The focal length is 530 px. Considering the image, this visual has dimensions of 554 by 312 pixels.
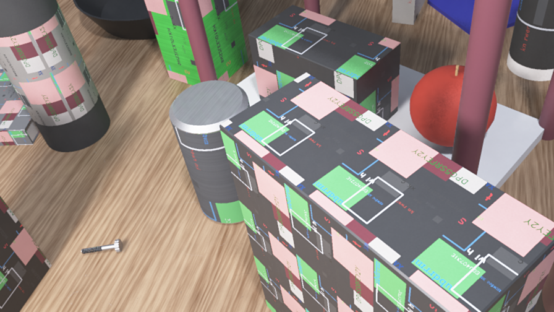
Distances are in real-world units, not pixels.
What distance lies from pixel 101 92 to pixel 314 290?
46.4cm

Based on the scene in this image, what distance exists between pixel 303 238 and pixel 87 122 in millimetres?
385

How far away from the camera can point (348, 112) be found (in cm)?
28.9

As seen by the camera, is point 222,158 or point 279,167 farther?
point 222,158

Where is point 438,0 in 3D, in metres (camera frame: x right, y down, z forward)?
(0.218, -0.208, 0.720)

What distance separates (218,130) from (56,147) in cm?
27.3

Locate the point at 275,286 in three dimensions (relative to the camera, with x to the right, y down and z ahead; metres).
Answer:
(-0.001, 0.093, 0.381)

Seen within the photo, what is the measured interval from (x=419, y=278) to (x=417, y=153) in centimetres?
7.0

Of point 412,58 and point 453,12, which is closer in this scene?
point 412,58

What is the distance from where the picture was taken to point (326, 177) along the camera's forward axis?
257 millimetres

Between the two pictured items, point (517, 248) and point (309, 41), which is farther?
point (309, 41)

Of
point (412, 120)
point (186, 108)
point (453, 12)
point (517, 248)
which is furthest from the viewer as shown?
point (453, 12)

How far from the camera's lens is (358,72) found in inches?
18.75

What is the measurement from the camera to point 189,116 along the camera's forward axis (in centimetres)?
42.5

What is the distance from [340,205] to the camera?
0.244 meters

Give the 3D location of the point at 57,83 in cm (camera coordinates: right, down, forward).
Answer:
(-22.3, -7.3, 54.2)

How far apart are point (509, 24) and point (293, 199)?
0.519 metres

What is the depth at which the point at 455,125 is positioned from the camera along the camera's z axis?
0.471 meters

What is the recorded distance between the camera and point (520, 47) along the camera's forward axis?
57.7 cm

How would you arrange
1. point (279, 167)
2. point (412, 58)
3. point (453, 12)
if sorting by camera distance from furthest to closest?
point (453, 12) > point (412, 58) > point (279, 167)

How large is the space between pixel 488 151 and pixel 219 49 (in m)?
0.318

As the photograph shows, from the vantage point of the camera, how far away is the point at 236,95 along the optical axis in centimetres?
43.7

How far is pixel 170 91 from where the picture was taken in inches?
25.93
